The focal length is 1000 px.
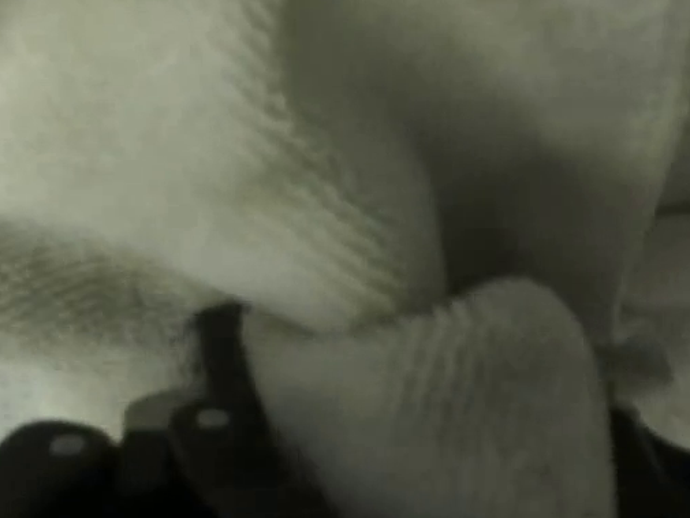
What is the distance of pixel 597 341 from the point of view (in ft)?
0.546

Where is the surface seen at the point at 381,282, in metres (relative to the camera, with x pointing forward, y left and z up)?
(0.135, -0.004, -0.003)

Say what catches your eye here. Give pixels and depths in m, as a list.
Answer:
- towel (161, 118): 0.126 m

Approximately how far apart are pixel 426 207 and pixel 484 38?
23 millimetres

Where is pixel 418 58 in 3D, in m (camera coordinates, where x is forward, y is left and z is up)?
(0.133, -0.009, 0.026)

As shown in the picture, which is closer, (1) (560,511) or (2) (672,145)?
(1) (560,511)

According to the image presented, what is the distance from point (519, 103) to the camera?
0.140m

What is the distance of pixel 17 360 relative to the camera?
157 mm

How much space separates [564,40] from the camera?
0.133 meters

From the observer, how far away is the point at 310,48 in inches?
4.91

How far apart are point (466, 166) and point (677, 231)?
3.8 cm

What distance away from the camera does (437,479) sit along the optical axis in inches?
4.70

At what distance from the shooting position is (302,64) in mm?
124

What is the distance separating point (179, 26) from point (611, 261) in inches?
2.92

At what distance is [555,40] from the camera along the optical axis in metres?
0.133

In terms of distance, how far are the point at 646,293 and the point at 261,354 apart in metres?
0.065

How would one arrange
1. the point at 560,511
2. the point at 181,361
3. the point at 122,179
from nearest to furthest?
1. the point at 560,511
2. the point at 122,179
3. the point at 181,361

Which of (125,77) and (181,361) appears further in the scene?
(181,361)
